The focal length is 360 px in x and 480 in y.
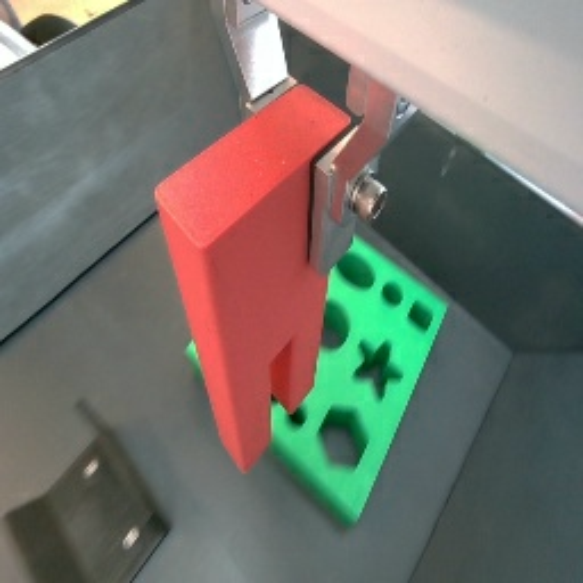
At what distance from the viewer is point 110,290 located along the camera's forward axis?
49.8 cm

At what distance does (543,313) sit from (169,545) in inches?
18.92

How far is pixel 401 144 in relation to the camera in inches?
18.97

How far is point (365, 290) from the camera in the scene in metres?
0.453

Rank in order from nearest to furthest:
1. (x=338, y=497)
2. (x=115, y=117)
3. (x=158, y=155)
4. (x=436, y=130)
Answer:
(x=338, y=497)
(x=436, y=130)
(x=115, y=117)
(x=158, y=155)

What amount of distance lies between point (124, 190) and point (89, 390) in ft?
0.737

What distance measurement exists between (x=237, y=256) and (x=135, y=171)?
1.601ft

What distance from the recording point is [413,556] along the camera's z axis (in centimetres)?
37.7

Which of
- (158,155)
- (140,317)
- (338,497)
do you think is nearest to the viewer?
(338,497)

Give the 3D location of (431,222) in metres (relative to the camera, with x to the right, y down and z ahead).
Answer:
(0.203, -0.072, 0.491)

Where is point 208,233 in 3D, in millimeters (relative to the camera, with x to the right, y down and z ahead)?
(-22, -13, 103)

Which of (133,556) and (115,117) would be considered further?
(115,117)

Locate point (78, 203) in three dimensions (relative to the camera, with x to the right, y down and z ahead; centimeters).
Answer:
(-29.0, -9.3, 49.6)

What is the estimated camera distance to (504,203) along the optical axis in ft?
1.383

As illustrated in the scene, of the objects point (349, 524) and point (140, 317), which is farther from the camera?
point (140, 317)

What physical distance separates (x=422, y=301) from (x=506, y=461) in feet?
0.524

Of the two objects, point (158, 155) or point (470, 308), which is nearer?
point (470, 308)

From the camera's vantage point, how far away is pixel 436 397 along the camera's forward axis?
1.476ft

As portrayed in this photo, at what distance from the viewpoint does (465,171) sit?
438mm

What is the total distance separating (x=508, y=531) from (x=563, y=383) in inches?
6.04

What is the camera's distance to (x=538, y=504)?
33.9 centimetres

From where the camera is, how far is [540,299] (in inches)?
16.92

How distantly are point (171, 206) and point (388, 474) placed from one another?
0.383m
